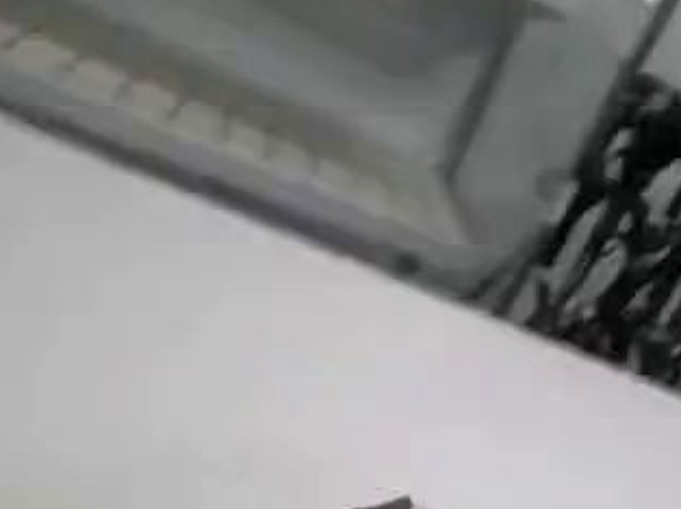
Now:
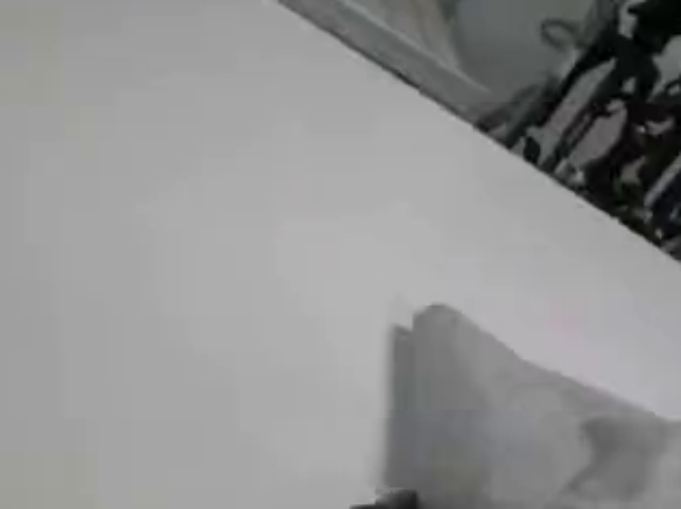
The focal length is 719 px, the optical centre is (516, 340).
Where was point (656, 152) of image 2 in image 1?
[660, 277]
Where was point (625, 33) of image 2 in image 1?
[613, 175]
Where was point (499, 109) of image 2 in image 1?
[500, 265]
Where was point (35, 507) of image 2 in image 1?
out of view
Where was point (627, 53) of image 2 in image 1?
[616, 193]
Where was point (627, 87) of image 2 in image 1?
[623, 222]
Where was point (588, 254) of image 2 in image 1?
[575, 407]
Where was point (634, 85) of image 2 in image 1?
[630, 219]
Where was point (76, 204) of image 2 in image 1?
[86, 469]
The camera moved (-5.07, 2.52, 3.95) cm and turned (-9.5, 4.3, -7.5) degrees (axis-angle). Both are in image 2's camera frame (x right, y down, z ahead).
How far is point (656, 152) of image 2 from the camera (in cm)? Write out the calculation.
Match in image 1: (660, 277)
Lens distortion: small
Without the rotation = (660, 277) rotated by (9.5, -4.3, 7.5) degrees = (623, 172)
Disparity in x = 623 - 656 = -33 px
Pixels from centre = 623 - 516 = 107 px
Depth = (focal length · move right - pixels from centre · move ahead) / disparity = (719 · (-5.07) - 107 · 3.95) / (-33) = (-3645.33 - 422.65) / (-33) = -4067.98 / (-33) = 123.3 cm
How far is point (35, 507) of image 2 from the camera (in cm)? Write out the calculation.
Match in image 1: out of view, so can't triangulate
Depth by eye ≈ 15.7 cm
